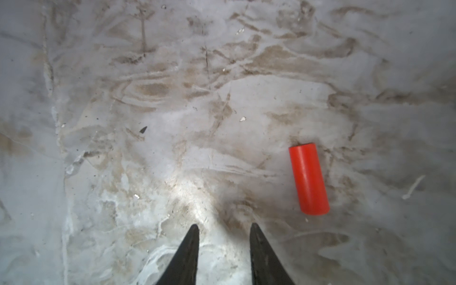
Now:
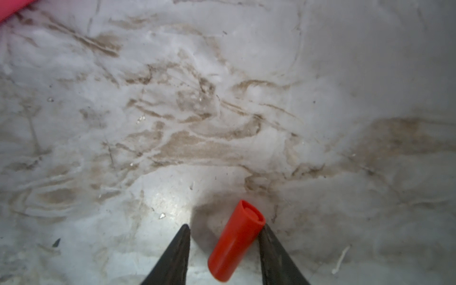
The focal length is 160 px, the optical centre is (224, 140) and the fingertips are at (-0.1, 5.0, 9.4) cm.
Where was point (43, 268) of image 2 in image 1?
[126, 150]
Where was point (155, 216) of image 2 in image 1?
[237, 118]
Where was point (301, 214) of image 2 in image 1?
[379, 136]
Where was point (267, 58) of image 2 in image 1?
out of view
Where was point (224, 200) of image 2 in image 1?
[305, 112]
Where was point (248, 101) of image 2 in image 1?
[344, 25]
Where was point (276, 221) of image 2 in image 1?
[352, 139]
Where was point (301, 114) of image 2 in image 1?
[396, 42]
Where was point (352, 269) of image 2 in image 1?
[424, 198]
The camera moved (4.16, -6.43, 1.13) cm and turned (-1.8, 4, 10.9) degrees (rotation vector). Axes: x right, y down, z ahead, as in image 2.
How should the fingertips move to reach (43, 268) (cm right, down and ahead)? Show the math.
Match in image 1: (126, 150)
Lens distortion: small
Without the rotation = (126, 150) rotated by (1.8, -4, -10.9) degrees = (114, 166)
Disparity in y = 166 - 268 = -102 px
Pixels from centre = 166 - 140 = 26 px
Depth = (focal length * move down - pixels from centre * move ahead) / disparity = (160 * (-6.43) - 26 * 1.13) / (-102) = (-1028.8 - 29.38) / (-102) = -1058.18 / (-102) = 10.4 cm
Right of the camera: about -11.8 cm
Down from the camera: about 7.8 cm
From the fingertips = (right, down, depth) - fingertips = (-11.8, 7.8, 10.4) - (-0.1, 5.0, 9.4) = (-11.7, 2.8, 1.0) cm
Between the fingers? no
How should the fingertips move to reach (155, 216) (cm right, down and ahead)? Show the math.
Match in image 1: (237, 118)
Lens distortion: small
Without the rotation = (237, 118) rotated by (1.8, -4, -10.9) degrees = (221, 112)
Disparity in y = 112 - 216 = -104 px
Pixels from centre = 112 - 140 = -28 px
Depth = (focal length * move down - pixels from centre * move ahead) / disparity = (160 * (-6.43) - (-28) * 1.13) / (-104) = (-1028.8 - (-31.64)) / (-104) = -997.16 / (-104) = 9.6 cm
Right of the camera: about -4.1 cm
Down from the camera: about 4.2 cm
From the fingertips = (right, down, depth) - fingertips = (-4.1, 4.2, 9.6) - (-0.1, 5.0, 9.4) = (-4.0, -0.8, 0.2) cm
Between the fingers? maybe
